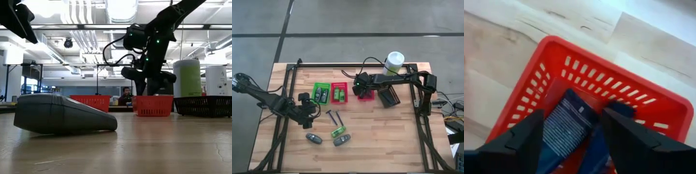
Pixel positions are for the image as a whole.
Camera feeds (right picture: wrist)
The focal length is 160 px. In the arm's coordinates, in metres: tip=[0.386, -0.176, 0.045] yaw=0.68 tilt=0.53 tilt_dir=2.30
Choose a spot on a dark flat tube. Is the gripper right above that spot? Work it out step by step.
Dark flat tube: at (566, 123)
Where the gripper would land: (573, 117)
Gap right in the picture ≈ -0.007 m
Gap up in the picture ≈ -0.005 m
Picture right, in the arm's axes = (cos(yaw), sin(yaw)) = (cos(0.68), sin(0.68)) = (0.778, 0.629)
Picture up, in the arm's axes = (-sin(yaw), cos(yaw)) = (-0.629, 0.778)
Move = gap right × picture right + gap up × picture up = -0.007 × (0.778, 0.629) + (-0.005) × (-0.629, 0.778) = (-0.002, -0.008) m
New position = tip + move = (0.386, -0.176) + (-0.002, -0.008) = (0.384, -0.184) m
Distance to move = √((-0.002)² + (-0.008)²) = 0.008 m
Lined up (within 0.02 m)? 0.008 < 0.02, so yes
